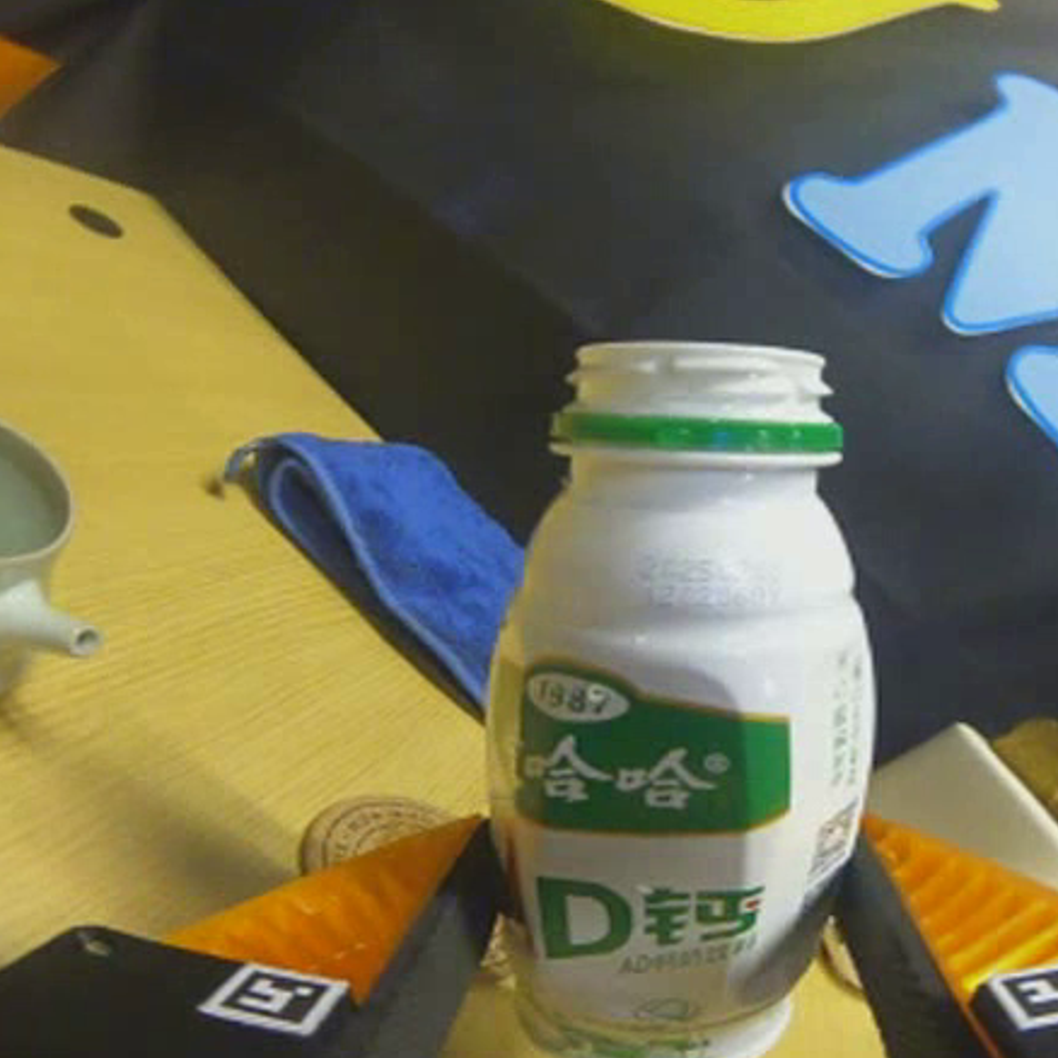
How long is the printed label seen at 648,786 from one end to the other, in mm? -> 39 mm
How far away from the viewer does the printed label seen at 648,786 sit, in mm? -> 98 mm
